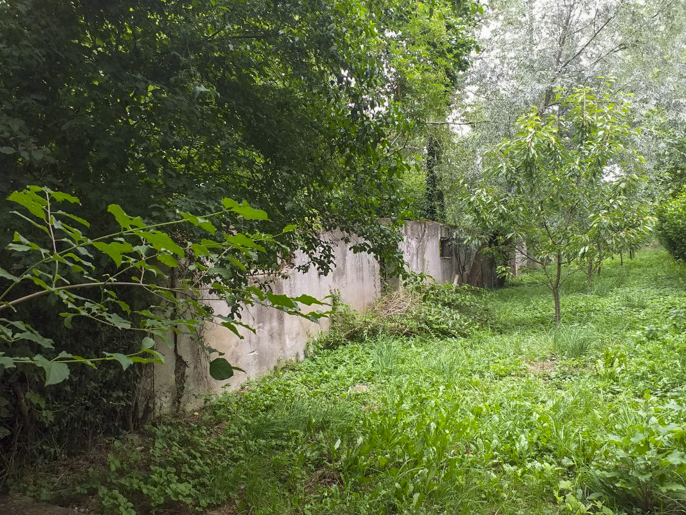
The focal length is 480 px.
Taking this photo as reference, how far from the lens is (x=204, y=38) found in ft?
10.6

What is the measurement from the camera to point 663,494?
2.68 meters

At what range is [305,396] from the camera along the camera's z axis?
5.02 metres

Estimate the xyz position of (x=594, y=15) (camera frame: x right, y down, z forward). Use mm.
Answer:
(5752, -5517, 11008)

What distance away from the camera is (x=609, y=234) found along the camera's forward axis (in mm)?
7023

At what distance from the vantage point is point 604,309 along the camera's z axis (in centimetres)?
883

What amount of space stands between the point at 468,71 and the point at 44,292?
39.6ft

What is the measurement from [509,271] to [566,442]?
554 centimetres

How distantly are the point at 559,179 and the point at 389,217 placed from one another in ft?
13.5

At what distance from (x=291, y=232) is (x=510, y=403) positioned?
2.51m

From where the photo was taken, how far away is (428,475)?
303cm

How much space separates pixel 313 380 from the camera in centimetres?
564

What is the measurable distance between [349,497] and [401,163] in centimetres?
256

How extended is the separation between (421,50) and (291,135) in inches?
161

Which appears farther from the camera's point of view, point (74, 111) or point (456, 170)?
point (456, 170)

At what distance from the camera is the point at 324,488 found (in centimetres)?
316

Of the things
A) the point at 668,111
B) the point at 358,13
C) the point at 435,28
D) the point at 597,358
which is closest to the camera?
the point at 358,13

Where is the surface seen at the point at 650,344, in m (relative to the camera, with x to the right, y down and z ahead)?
(3.65, 1.03, 5.73)

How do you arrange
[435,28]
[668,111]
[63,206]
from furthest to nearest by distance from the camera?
[668,111], [435,28], [63,206]

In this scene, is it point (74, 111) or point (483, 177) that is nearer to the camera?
point (74, 111)

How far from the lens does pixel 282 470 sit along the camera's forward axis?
11.0ft

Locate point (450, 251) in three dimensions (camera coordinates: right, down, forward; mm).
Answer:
(3133, -178, 14016)

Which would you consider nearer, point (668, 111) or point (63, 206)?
point (63, 206)
